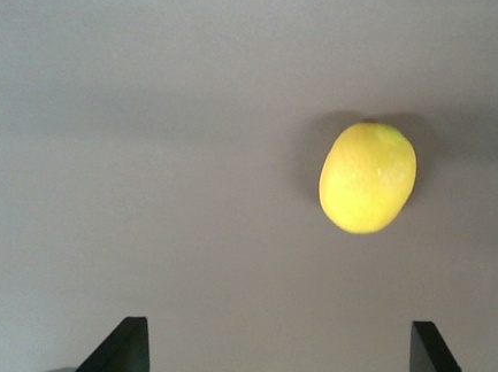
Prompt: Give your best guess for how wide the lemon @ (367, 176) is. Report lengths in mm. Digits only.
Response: 61

